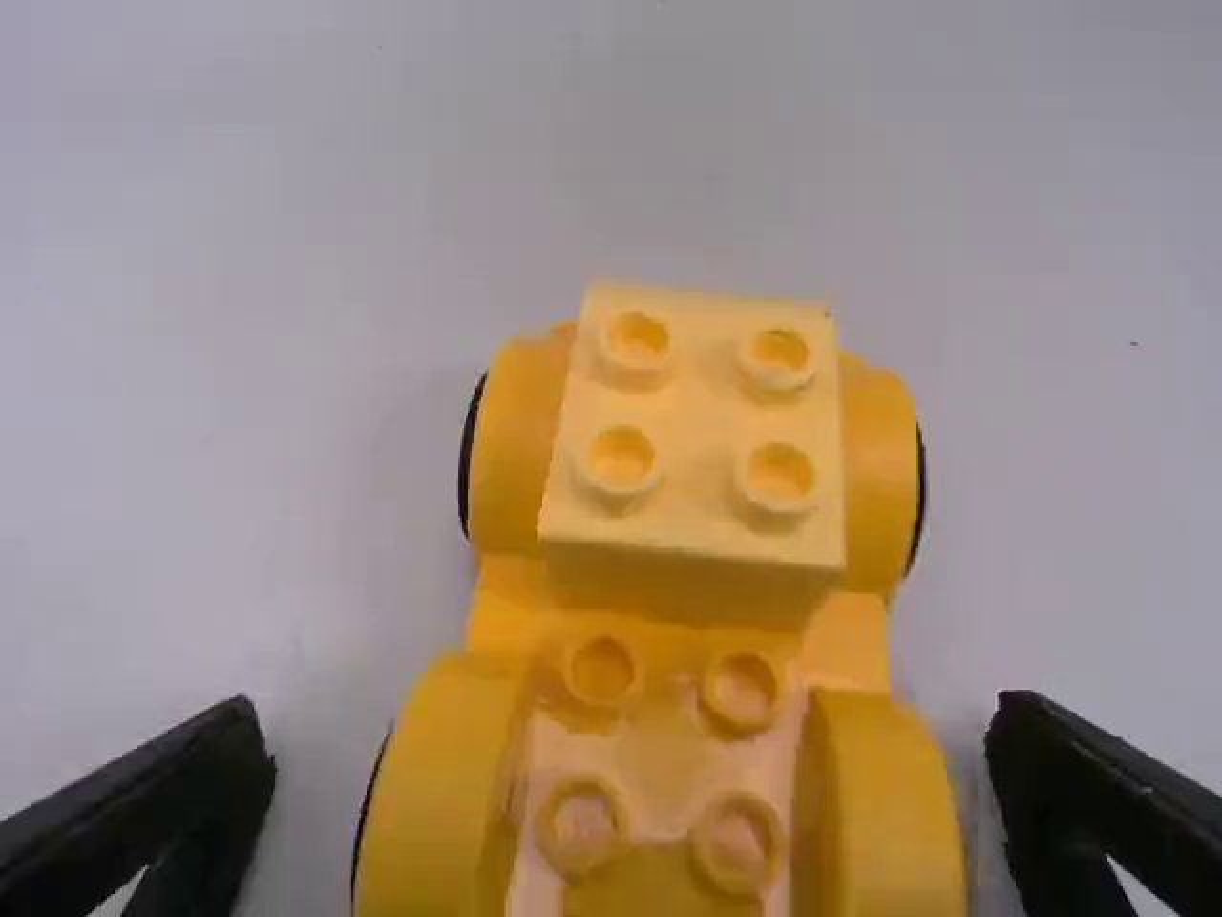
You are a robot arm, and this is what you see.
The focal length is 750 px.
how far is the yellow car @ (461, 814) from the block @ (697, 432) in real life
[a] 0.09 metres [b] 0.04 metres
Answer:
[b] 0.04 metres
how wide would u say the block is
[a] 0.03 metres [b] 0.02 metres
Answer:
[a] 0.03 metres
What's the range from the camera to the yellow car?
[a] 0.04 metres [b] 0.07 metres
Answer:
[b] 0.07 metres
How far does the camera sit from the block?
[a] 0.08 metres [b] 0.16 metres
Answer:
[a] 0.08 metres
